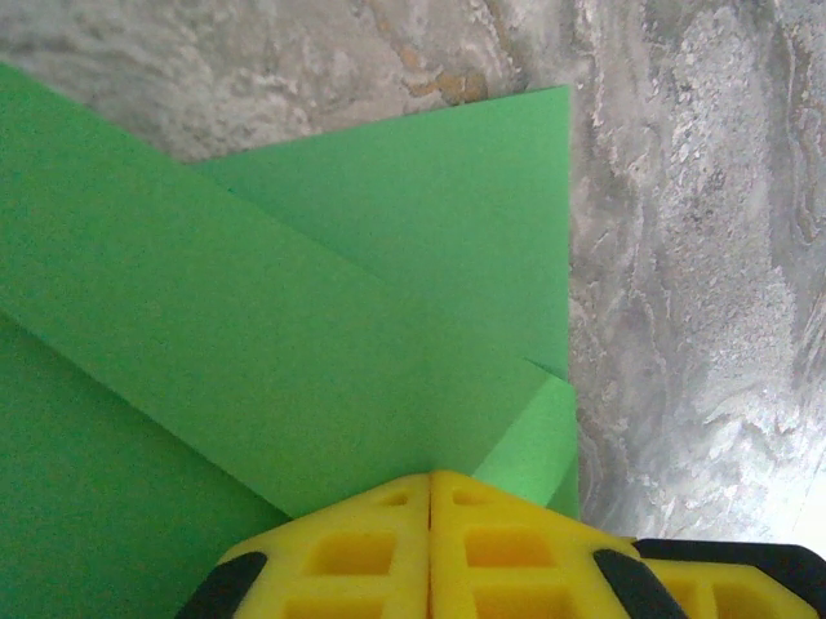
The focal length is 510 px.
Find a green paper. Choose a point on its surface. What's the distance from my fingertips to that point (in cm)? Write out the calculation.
Where the fingertips would meet: at (426, 500), depth ≈ 9.3 cm
Green paper: at (307, 374), depth ≈ 6.6 cm
Forward = object depth − fingertip depth = 6.6 − 9.3 = -2.7 cm
Right of the fingertips ≈ -1.6 cm
Down from the fingertips ≈ -2.7 cm
Straight-line distance = √(forward² + right² + down²) = √((-2.7)² + (-1.6)² + (-2.7)²) = 4.1 cm
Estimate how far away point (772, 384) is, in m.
0.203
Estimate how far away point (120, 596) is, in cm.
6.1
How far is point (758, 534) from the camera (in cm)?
26.7
